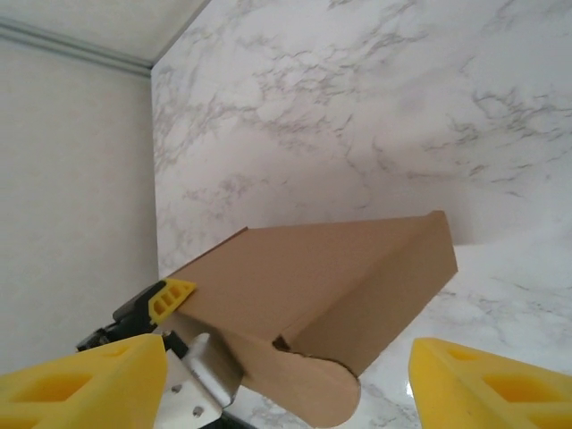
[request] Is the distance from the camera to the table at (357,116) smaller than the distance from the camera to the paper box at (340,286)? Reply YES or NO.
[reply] NO
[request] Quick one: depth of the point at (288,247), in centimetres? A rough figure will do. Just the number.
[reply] 31
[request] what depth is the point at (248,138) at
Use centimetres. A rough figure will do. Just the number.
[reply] 53
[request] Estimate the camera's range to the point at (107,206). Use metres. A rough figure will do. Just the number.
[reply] 0.79
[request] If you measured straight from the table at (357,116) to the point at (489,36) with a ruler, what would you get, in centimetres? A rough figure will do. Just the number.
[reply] 13
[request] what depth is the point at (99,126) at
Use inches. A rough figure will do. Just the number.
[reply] 31
